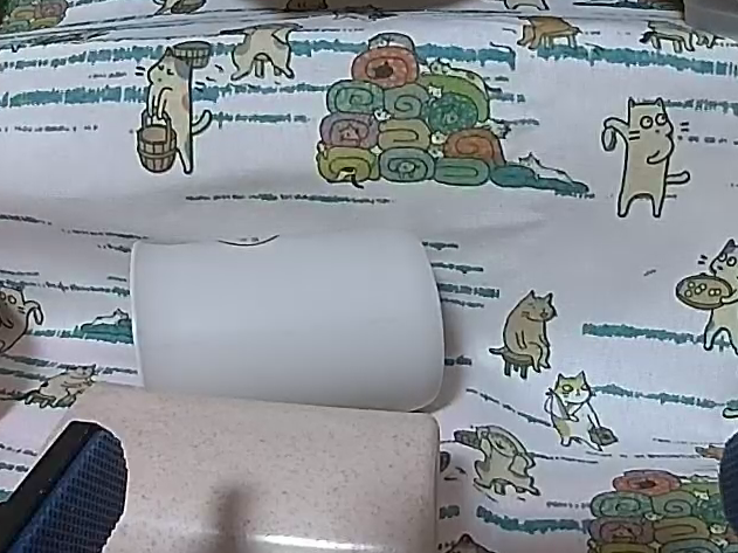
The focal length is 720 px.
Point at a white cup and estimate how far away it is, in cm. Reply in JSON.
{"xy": [337, 319], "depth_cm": 25.0}
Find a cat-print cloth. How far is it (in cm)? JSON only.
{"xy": [681, 235], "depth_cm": 30.5}
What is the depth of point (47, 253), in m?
0.32
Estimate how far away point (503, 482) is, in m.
0.26
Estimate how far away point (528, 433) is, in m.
0.29
